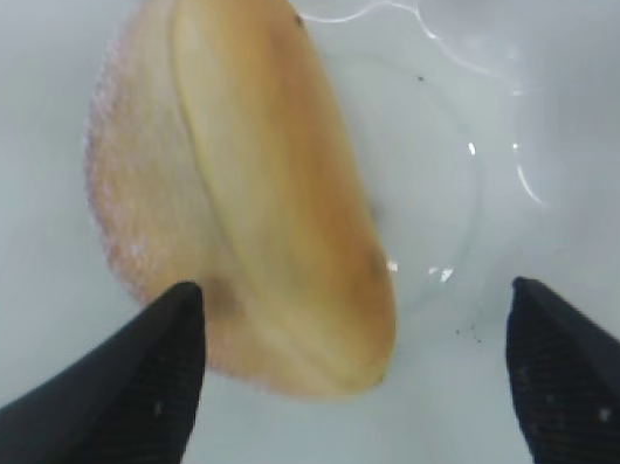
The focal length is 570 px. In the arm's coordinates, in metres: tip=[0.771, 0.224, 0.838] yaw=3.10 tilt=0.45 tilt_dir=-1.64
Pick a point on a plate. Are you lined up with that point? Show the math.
Plate: at (556, 84)
Where the gripper would land: (349, 282)
Gap right in the image ≈ 0.064 m
Gap up in the image ≈ 0.065 m
Image right, in the arm's axes = (cos(yaw), sin(yaw)) = (cos(3.10), sin(3.10)) = (-0.999, 0.042)
Image up, in the arm's axes = (-sin(yaw), cos(yaw)) = (-0.042, -0.999)
Move = gap right × image right + gap up × image up = 0.064 × (-0.999, 0.042) + 0.065 × (-0.042, -0.999) = (-0.067, -0.062) m
Goal = tip + move = (0.771, 0.224) + (-0.067, -0.062) = (0.704, 0.162) m
Length of the move = √((-0.067)² + (-0.062)²) = 0.091 m
Lined up (within 0.02 m)? 0.091 ≥ 0.02, so no
